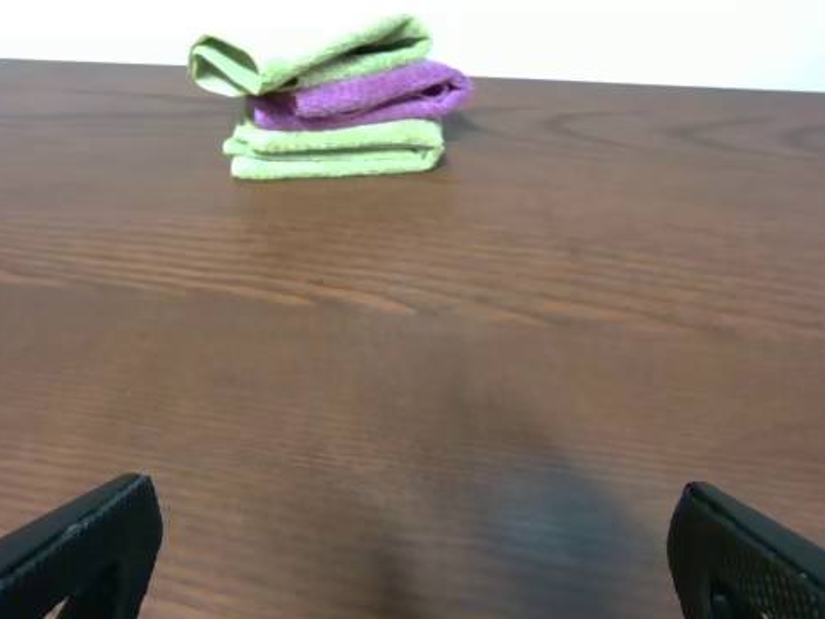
<question>According to the camera on the gripper, do we move up or down to point at the purple towel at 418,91?</question>
<answer>up</answer>
<question>If the hand keeps moving straight where it points, how far until the fingertips are level with the purple towel, in cm? Digits only.</question>
<answer>37.9</answer>
<question>Is the gripper to the left of the cloth at 255,61 in the image? (yes/no)</question>
<answer>no</answer>
<question>Depth reading at the cloth at 255,61, in cm? Digits only.</question>
<answer>34.9</answer>
<question>In the tool frame, what's the up/down move from the current aim to the cloth at 255,61, in cm? Digits only. Count up as positive.</question>
<answer>5.9</answer>
